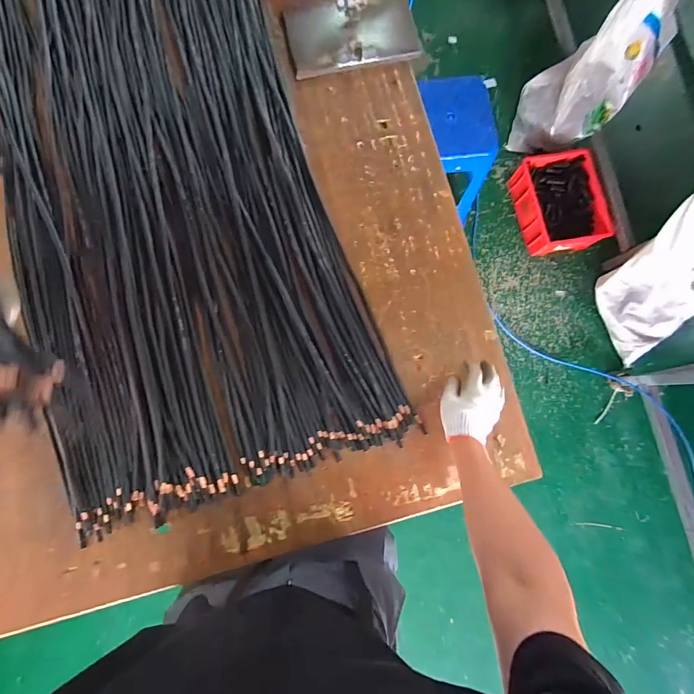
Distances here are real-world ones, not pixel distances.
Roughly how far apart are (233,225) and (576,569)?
6.236 feet

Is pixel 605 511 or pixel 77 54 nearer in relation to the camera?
pixel 77 54

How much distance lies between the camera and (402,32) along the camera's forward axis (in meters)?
0.89

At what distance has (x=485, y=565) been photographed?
1.478 ft

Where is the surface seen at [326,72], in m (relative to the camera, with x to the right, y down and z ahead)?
(-0.046, -0.623, 0.791)

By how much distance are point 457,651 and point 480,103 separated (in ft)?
6.01

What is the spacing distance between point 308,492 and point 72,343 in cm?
56.0

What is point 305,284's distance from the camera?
2.362 ft

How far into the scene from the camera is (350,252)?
29.85 inches

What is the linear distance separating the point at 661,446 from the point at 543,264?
861 millimetres

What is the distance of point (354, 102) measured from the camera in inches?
31.34

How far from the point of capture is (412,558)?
141.1cm

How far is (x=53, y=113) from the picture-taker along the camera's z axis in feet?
2.47

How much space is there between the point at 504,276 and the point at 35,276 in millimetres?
1593

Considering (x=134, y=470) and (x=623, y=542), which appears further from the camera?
(x=623, y=542)

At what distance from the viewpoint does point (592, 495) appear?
57.05 inches

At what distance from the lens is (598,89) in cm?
136.5

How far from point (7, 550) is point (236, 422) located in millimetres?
475

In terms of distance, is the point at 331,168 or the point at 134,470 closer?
the point at 134,470

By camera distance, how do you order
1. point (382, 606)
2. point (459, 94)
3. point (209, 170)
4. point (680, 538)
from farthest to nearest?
1. point (680, 538)
2. point (459, 94)
3. point (209, 170)
4. point (382, 606)

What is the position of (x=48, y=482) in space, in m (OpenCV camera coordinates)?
(-0.560, 0.255, 0.654)

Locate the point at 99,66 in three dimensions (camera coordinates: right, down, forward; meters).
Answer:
(-0.545, -0.619, 0.768)

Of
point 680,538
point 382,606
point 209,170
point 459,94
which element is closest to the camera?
point 382,606
